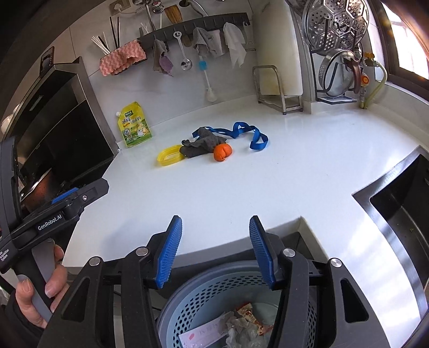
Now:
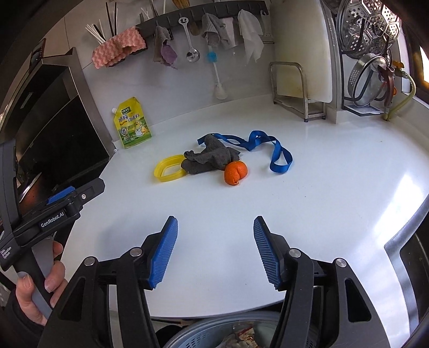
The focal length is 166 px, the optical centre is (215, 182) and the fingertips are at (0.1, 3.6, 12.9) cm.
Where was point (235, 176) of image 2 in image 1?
[222, 153]
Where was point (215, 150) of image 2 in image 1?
[206, 137]
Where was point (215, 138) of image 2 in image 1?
[206, 130]
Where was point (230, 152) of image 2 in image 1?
[218, 138]
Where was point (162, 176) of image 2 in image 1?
[164, 160]
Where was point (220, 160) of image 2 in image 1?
[210, 144]
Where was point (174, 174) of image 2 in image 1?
[174, 158]
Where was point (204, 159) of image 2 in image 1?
[198, 143]
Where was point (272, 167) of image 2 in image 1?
[251, 146]
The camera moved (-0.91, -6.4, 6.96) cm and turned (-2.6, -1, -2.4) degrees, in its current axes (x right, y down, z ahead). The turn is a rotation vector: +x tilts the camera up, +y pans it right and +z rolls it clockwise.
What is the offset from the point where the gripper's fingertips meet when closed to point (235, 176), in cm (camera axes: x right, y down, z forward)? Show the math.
Same point in image 1: (222, 153)
Lens distortion: small
With the camera's turn undone = (222, 153) rotated by (2.6, 1, 2.4) degrees = (226, 146)
Disparity in y = 146 - 176 = -30 px
Pixels from centre = 146 - 182 = -36 px
Depth = (focal length * move down - pixels from centre * move ahead) / disparity = (166 * (-6.4) - (-36) * 6.96) / (-30) = (-1062.4 - (-250.56)) / (-30) = -811.84 / (-30) = 27.1 cm
Right of the camera = (x - centre x) * depth / focal length = (235 - 215) * 27.1 / 166 = 3.3 cm
Down from the camera = (y - centre y) * depth / focal length = (176 - 182) * 27.1 / 166 = -1.0 cm
Offset = (right, down, depth) - fingertips = (3.3, -1.0, 27.1) - (0.1, 3.6, 12.9) = (3.2, -4.6, 14.2) cm
Between the fingers? no
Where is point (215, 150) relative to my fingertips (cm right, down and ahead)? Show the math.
Same point in image 1: (206, 137)
Lens distortion: too large to triangulate
Estimated depth ~ 29.8 cm
Right of the camera ~ 0.1 cm
Down from the camera ~ -5.9 cm
Offset = (right, down, depth) - fingertips = (0.1, -5.9, 29.8) - (0.1, 3.6, 12.9) = (0.0, -9.5, 16.9) cm
Between the fingers? no
